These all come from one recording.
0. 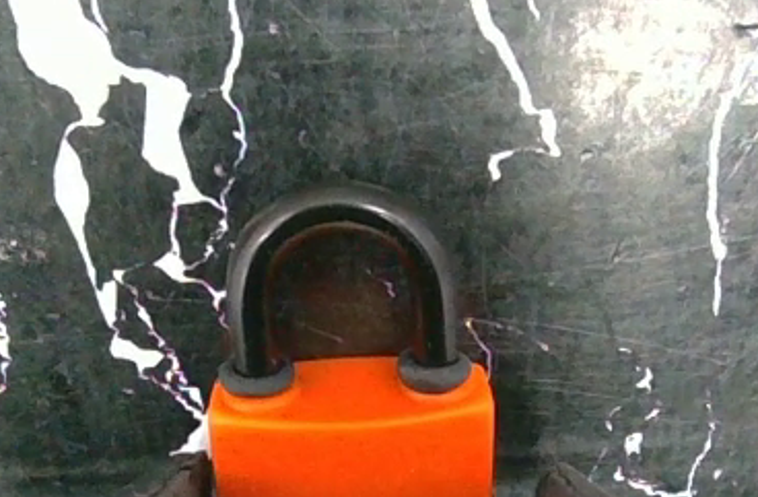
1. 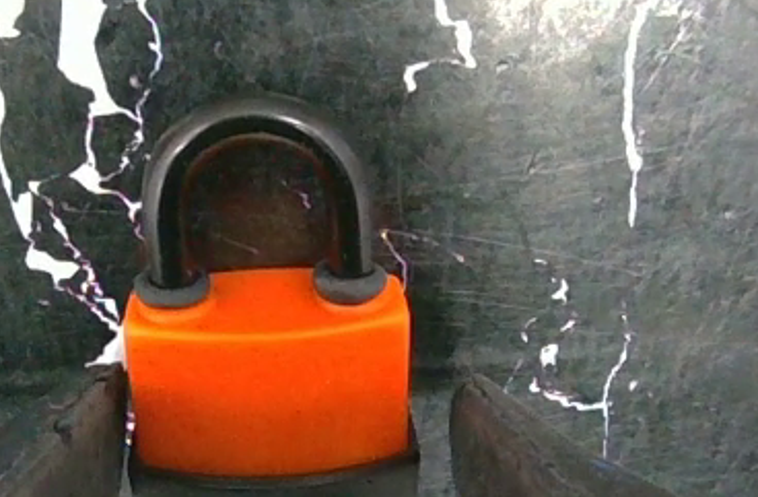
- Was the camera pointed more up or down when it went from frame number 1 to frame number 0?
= up
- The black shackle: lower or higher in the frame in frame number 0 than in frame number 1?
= lower
